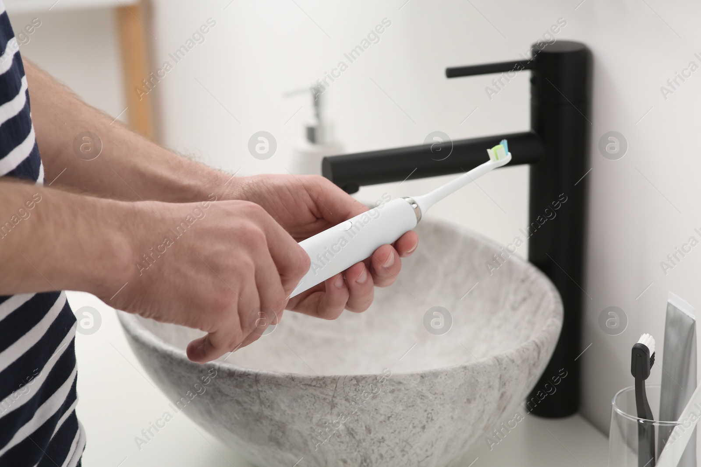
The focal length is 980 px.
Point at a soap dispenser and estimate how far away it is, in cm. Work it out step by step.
Location: (314, 138)
Edge pixels: (311, 174), (317, 87)
Size in pixels = √((317 − 311)² + (174 − 87)²) = 87 px
Actual size ≈ 9.8 cm
Distance from the camera = focal length × actual size / size in pixels = 980 × 9.8 / 87 = 110.4 cm
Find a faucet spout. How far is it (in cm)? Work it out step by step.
Location: (425, 161)
Edge pixels: (324, 173), (543, 146)
Size in pixels = √((543 − 324)² + (173 − 146)²) = 221 px
Actual size ≈ 17.4 cm
Distance from the camera = focal length × actual size / size in pixels = 980 × 17.4 / 221 = 77.2 cm
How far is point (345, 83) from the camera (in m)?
1.157
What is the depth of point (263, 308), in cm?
61.9
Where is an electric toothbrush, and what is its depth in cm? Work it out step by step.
Location: (380, 225)
Edge pixels: (290, 295), (509, 152)
Size in pixels = √((509 − 290)² + (295 − 152)²) = 262 px
Actual size ≈ 18.7 cm
Distance from the camera = focal length × actual size / size in pixels = 980 × 18.7 / 262 = 69.9 cm
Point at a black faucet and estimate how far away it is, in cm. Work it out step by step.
Location: (546, 189)
Edge pixels: (496, 63), (577, 410)
Size in pixels = √((577 − 496)² + (410 − 63)²) = 356 px
Actual size ≈ 28.7 cm
Distance from the camera = focal length × actual size / size in pixels = 980 × 28.7 / 356 = 79.0 cm
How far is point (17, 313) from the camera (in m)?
0.603
